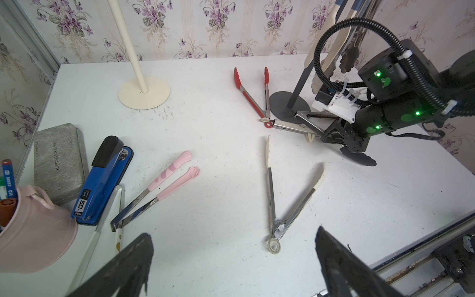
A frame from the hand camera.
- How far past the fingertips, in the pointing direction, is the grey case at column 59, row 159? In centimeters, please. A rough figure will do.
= 21
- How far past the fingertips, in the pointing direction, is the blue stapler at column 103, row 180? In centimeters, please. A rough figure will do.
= 18
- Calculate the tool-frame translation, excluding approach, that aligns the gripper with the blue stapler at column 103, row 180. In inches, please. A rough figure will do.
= left by 9 / down by 4
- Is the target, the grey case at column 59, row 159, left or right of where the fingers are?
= left
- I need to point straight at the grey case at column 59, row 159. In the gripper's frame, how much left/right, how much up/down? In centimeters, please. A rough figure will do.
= left by 33 / down by 8
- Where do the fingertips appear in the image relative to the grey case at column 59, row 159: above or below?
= below
